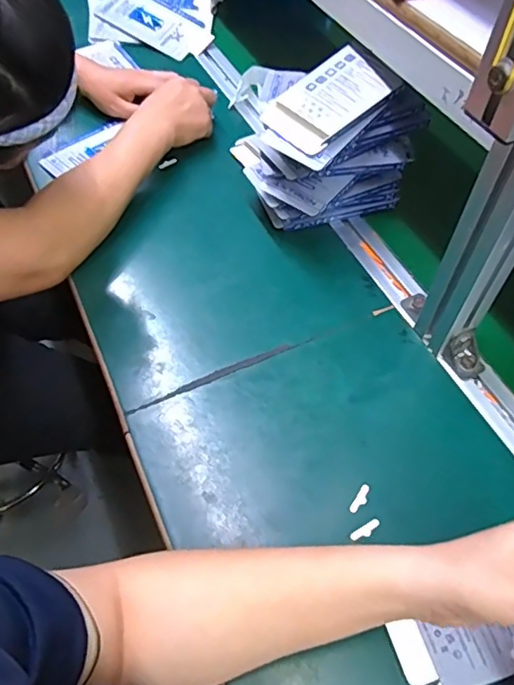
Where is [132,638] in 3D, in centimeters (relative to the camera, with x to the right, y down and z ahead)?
(-7.7, 18.4, 33.6)

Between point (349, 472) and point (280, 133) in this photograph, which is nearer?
point (349, 472)

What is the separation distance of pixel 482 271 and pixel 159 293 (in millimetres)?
312

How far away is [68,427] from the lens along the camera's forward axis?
85.6 centimetres

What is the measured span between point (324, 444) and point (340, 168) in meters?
0.295

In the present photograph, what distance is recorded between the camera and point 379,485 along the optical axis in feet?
1.499

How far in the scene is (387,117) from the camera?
54.6 cm

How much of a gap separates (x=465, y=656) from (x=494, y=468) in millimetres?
153

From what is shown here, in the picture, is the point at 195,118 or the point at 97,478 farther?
the point at 97,478

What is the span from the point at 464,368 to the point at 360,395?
0.105 metres

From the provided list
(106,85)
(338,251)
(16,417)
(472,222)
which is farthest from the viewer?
(16,417)

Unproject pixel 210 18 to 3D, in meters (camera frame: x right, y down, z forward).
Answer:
(-0.074, -0.516, 0.861)

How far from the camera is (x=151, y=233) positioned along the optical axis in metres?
0.611

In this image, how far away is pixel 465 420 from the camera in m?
0.498

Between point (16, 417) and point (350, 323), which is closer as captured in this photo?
point (350, 323)

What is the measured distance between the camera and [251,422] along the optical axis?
1.605ft

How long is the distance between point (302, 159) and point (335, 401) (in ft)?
0.751

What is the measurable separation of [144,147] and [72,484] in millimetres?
785

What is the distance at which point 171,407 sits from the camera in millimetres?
497

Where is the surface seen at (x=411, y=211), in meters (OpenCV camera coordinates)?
(0.183, -0.155, 0.639)

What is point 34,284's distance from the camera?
1.799 ft

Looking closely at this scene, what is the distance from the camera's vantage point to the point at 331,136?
50.6cm

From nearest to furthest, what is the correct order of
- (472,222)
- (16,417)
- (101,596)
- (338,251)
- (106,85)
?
(101,596), (472,222), (338,251), (106,85), (16,417)
